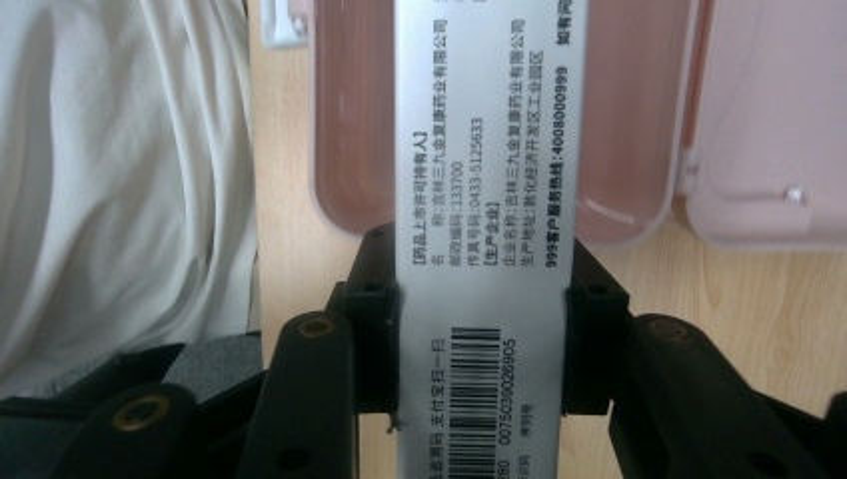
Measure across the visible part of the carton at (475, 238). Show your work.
Physical size ≈ 3.0 cm
Edges: (396, 238), (574, 240)
Apparent size = sqrt((574 - 396)^2 + (240 - 238)^2) = 178 px
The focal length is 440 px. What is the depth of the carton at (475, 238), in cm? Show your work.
Depth = focal length * physical size / apparent size = 440 * 3.0 / 178 = 7.4 cm
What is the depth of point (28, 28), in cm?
23.4
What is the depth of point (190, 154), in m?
0.301
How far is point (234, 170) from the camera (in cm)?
32.2
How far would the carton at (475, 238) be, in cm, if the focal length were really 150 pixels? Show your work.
Depth = focal length * physical size / apparent size = 150 * 3.0 / 178 = 2.5 cm
